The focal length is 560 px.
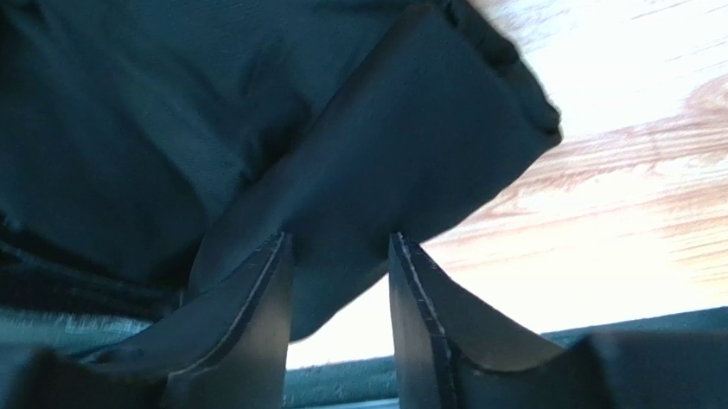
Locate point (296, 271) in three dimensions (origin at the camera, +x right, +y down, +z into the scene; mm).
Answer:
(-20, 20, 165)

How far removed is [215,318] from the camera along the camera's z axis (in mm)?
90

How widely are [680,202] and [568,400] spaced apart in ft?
0.549

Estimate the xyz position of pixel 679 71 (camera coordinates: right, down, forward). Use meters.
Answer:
(0.095, -0.040, 0.169)

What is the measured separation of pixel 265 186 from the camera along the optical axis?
17.4cm

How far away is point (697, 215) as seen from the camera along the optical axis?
0.187m

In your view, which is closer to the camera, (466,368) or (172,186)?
(466,368)

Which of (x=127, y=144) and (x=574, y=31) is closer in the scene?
(x=574, y=31)

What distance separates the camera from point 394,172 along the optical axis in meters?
0.159

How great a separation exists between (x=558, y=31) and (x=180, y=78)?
12.4 centimetres

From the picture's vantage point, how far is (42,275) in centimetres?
16.8

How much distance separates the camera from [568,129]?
0.182m

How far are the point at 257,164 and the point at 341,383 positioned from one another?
0.374 ft

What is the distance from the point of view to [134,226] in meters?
0.220

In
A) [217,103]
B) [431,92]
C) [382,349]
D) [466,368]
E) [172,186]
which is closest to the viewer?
[466,368]

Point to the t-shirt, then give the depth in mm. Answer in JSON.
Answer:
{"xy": [185, 47], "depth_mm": 184}

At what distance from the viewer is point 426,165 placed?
16.2 cm

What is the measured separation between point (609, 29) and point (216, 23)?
0.403 feet
